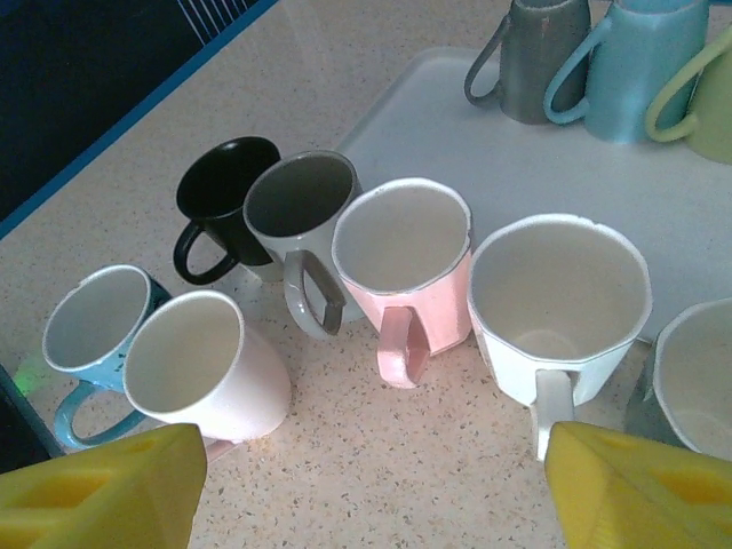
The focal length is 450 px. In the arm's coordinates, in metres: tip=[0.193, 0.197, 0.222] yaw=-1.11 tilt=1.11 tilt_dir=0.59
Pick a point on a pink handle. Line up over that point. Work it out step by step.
Pink handle: at (403, 355)
Spot straight below the gripper: (468, 546)
Gap right in the picture ≈ -0.013 m
Gap up in the picture ≈ 0.077 m
Picture right, in the arm's axes = (cos(yaw), sin(yaw)) = (cos(-1.11), sin(-1.11)) = (0.445, -0.896)
Picture up, in the arm's axes = (-sin(yaw), cos(yaw)) = (0.896, 0.445)
Move = gap right × picture right + gap up × picture up = -0.013 × (0.445, -0.896) + 0.077 × (0.896, 0.445) = (0.063, 0.046) m
Goal = tip + move = (0.193, 0.197) + (0.063, 0.046) = (0.256, 0.243) m
Length of the move = √(0.063² + 0.046²) = 0.078 m
Lined up before moving (within 0.02 m)? 0.078 ≥ 0.02, so no
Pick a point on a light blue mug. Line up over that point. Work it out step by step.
Light blue mug: at (644, 40)
Spot straight below the gripper: (468, 546)
Gap right in the picture ≈ 0.177 m
Gap up in the picture ≈ 0.300 m
Picture right, in the arm's axes = (cos(yaw), sin(yaw)) = (cos(-1.11), sin(-1.11)) = (0.445, -0.896)
Picture up, in the arm's axes = (-sin(yaw), cos(yaw)) = (0.896, 0.445)
Move = gap right × picture right + gap up × picture up = 0.177 × (0.445, -0.896) + 0.300 × (0.896, 0.445) = (0.348, -0.025) m
Goal = tip + move = (0.193, 0.197) + (0.348, -0.025) = (0.541, 0.172) m
Length of the move = √(0.348² + (-0.025)²) = 0.349 m
Lined up before moving (within 0.02 m)? 0.349 ≥ 0.02, so no
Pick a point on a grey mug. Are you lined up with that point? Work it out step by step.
Grey mug: at (538, 34)
Spot straight below the gripper: (468, 546)
Gap right in the picture ≈ 0.114 m
Gap up in the picture ≈ 0.349 m
Picture right, in the arm's axes = (cos(yaw), sin(yaw)) = (cos(-1.11), sin(-1.11)) = (0.445, -0.896)
Picture up, in the arm's axes = (-sin(yaw), cos(yaw)) = (0.896, 0.445)
Move = gap right × picture right + gap up × picture up = 0.114 × (0.445, -0.896) + 0.349 × (0.896, 0.445) = (0.363, 0.053) m
Goal = tip + move = (0.193, 0.197) + (0.363, 0.053) = (0.556, 0.250) m
Length of the move = √(0.363² + 0.053²) = 0.367 m
Lined up (within 0.02 m)? 0.367 ≥ 0.02, so no
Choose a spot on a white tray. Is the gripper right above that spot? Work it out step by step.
White tray: at (667, 197)
Spot straight below the gripper: (468, 546)
Gap right in the picture ≈ 0.185 m
Gap up in the picture ≈ 0.227 m
Picture right, in the arm's axes = (cos(yaw), sin(yaw)) = (cos(-1.11), sin(-1.11)) = (0.445, -0.896)
Picture up, in the arm's axes = (-sin(yaw), cos(yaw)) = (0.896, 0.445)
Move = gap right × picture right + gap up × picture up = 0.185 × (0.445, -0.896) + 0.227 × (0.896, 0.445) = (0.286, -0.065) m
Goal = tip + move = (0.193, 0.197) + (0.286, -0.065) = (0.479, 0.132) m
Length of the move = √(0.286² + (-0.065)²) = 0.293 m
Lined up (within 0.02 m)? 0.293 ≥ 0.02, so no
